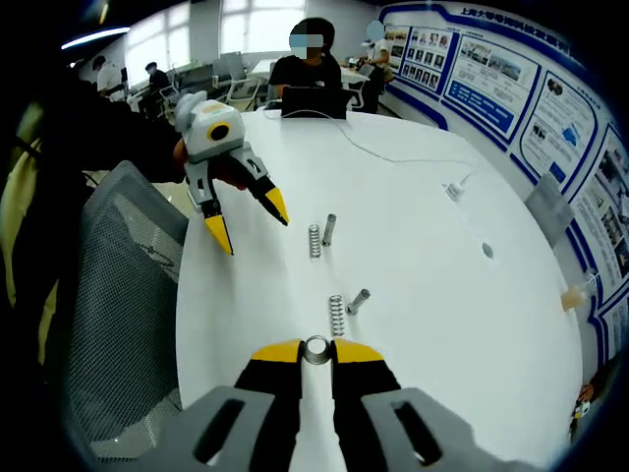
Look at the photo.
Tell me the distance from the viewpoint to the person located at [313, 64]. The camera is 76.0 cm from the person located at [313, 64].
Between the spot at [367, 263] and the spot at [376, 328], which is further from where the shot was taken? The more distant is the spot at [367, 263].
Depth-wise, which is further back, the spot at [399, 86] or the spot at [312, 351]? The spot at [399, 86] sits farther back.
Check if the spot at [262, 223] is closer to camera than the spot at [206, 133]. no
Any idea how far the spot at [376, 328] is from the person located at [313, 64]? Approximately 114.3 cm.
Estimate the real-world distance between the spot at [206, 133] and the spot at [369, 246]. Estimated: 27.7 cm.
